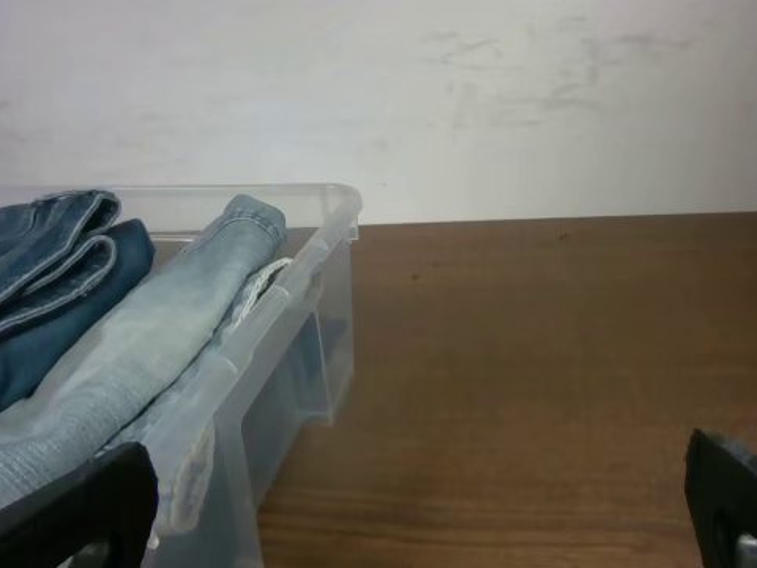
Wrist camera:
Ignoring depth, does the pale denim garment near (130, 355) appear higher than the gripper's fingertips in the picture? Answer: yes
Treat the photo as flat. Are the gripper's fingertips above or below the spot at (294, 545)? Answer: above
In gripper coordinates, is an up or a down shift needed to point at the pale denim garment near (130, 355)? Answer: down
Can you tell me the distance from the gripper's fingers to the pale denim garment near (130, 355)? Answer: 18.7 centimetres
